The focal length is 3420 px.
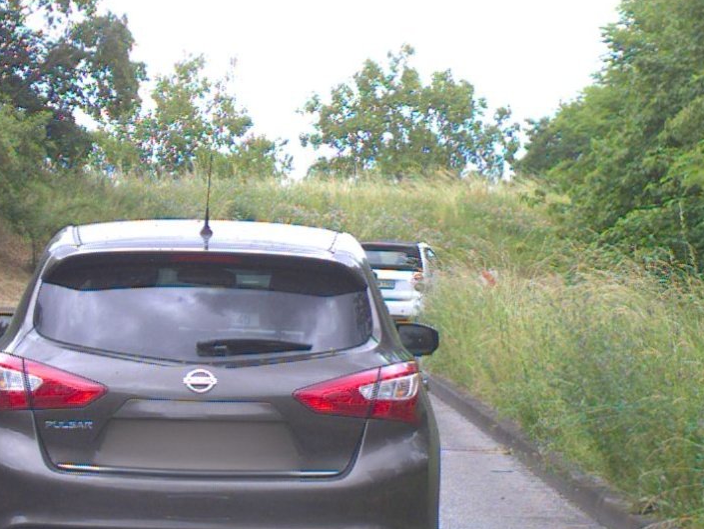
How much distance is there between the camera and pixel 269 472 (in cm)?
1179

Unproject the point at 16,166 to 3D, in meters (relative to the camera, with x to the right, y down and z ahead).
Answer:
(-6.11, -1.76, 62.14)

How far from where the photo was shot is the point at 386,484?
11.7m

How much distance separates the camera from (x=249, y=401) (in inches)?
462

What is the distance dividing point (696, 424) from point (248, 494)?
4788 mm

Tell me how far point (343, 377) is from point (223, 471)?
541 mm

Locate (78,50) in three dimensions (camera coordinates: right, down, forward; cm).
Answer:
(-581, -451, 7254)

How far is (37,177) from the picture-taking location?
2473 inches

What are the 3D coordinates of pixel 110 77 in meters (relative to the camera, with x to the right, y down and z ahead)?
(-5.07, -3.89, 71.50)

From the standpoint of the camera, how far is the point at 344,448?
11797 millimetres

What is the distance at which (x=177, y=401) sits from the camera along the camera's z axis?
38.2ft

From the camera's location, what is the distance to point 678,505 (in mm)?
16621

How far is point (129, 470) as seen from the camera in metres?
11.8

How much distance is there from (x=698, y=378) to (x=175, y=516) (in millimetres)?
5447

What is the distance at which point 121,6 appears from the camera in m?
74.3
